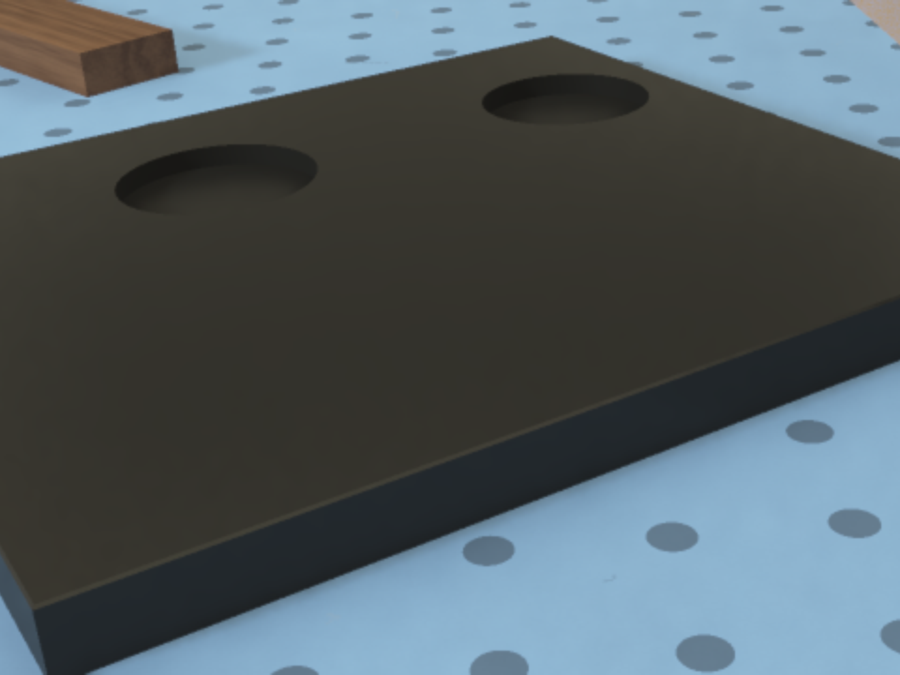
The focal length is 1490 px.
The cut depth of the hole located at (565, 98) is 0.6 centimetres.
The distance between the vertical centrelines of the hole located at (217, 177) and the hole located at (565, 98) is 9.8 centimetres.
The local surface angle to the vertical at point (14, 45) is 0°.
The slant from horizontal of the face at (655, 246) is 0°.
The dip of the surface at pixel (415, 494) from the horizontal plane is 90°.
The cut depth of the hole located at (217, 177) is 0.5 centimetres.
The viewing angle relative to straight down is 64°.
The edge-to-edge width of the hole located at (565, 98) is 4.5 centimetres.
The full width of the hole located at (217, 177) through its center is 4.8 centimetres.
